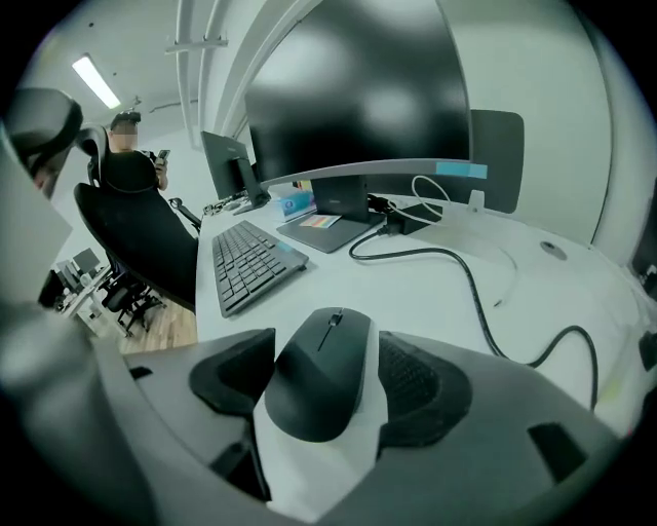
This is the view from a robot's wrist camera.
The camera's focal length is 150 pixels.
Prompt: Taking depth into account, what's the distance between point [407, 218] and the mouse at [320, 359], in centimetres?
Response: About 26.5 centimetres, straight-line.

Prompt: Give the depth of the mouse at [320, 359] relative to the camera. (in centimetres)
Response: 8.7 centimetres, roughly.

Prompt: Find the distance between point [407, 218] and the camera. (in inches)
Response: It's roughly 10.2 inches from the lens.

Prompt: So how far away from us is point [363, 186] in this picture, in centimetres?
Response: 28.8 centimetres.

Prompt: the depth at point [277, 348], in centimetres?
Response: It's about 13.4 centimetres away.

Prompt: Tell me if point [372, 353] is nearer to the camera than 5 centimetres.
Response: nope

